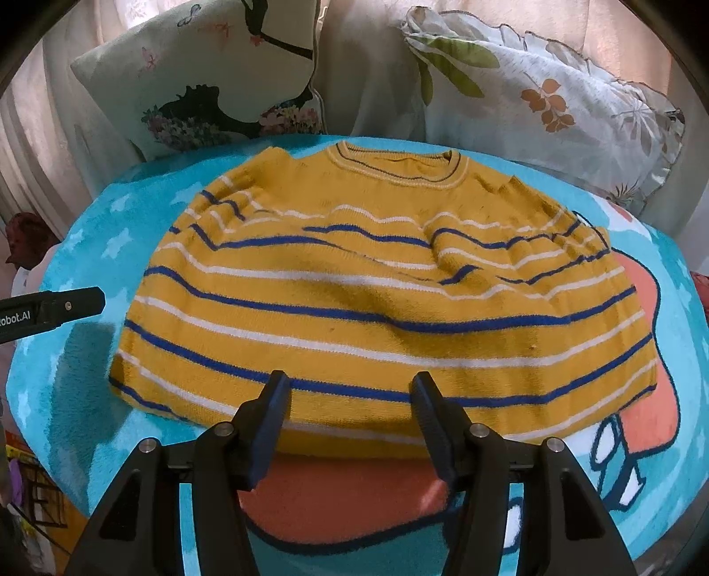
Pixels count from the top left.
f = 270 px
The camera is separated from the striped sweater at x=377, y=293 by 5.1 in.
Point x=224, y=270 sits 6.3 in from the camera.
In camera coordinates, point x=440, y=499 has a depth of 4.6 in.
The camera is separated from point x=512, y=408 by 4.3 in.
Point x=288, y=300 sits 5.8 in from the camera.
